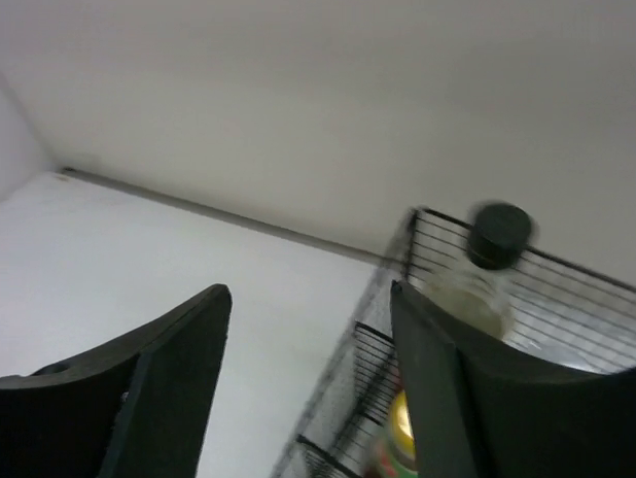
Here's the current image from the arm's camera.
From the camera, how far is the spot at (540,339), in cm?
46 cm
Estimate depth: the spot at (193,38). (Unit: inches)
18 in
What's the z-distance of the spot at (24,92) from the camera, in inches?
26 in
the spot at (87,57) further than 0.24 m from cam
yes
